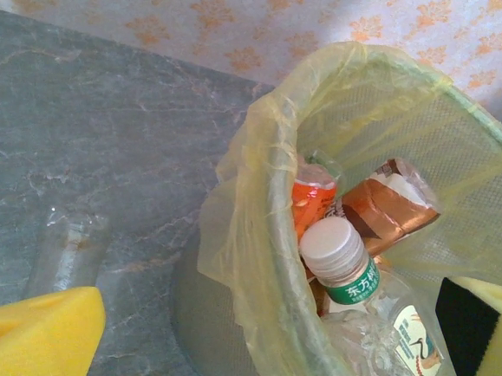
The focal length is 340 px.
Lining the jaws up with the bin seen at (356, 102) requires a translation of 6.9 cm right and 0.2 cm up.
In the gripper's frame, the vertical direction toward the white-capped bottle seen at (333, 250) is down.
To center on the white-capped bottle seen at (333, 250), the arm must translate right.
